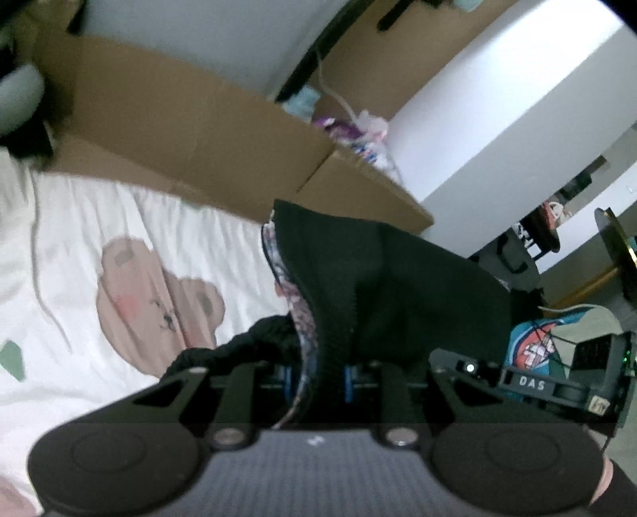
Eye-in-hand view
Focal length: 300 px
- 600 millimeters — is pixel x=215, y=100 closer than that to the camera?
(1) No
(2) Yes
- (2) Yes
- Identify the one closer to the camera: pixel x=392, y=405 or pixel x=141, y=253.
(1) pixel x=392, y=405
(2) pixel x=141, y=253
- (1) pixel x=392, y=405
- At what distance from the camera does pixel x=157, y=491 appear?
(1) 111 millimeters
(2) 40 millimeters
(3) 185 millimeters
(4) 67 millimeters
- (2) 40 millimeters
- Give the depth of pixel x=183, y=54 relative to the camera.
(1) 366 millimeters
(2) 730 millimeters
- (1) 366 millimeters
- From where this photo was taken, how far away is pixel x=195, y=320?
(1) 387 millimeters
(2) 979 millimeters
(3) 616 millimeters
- (1) 387 millimeters
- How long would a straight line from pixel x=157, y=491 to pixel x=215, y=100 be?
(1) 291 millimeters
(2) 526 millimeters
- (2) 526 millimeters
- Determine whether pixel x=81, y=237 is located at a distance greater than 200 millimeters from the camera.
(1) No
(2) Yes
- (2) Yes
